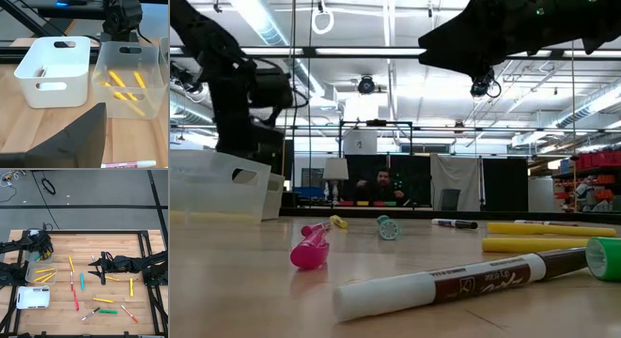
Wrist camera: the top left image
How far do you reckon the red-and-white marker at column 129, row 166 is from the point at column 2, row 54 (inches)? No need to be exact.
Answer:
Looks like 19 inches.
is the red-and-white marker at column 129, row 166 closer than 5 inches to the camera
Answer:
no
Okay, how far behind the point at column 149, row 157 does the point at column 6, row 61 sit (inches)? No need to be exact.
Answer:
That's about 12 inches.
